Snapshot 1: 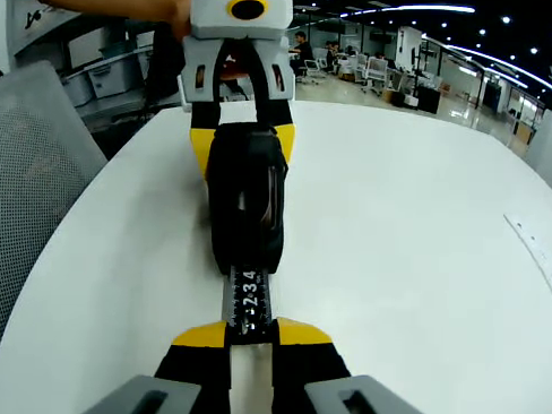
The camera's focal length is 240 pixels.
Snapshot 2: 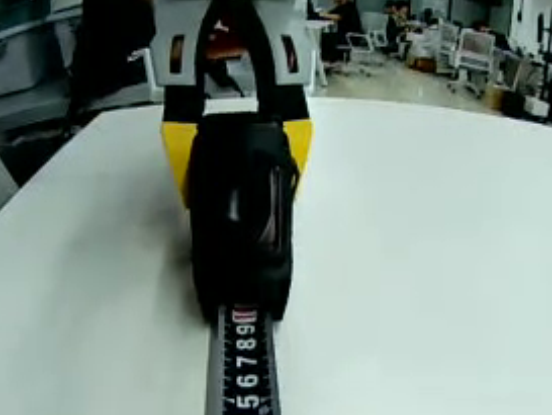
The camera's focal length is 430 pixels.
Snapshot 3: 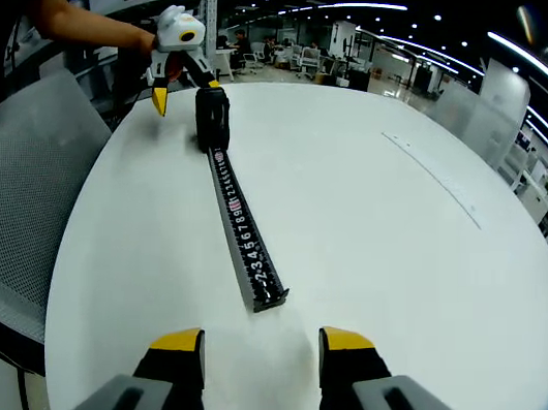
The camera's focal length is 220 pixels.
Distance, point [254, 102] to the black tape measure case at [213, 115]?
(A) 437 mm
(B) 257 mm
B
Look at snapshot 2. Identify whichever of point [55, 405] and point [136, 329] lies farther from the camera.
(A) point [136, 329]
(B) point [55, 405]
A
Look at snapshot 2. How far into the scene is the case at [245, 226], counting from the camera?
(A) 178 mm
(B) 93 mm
A
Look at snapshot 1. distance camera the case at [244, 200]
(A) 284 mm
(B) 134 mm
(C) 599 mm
B
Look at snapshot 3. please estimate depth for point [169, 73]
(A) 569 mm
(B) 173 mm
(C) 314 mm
C
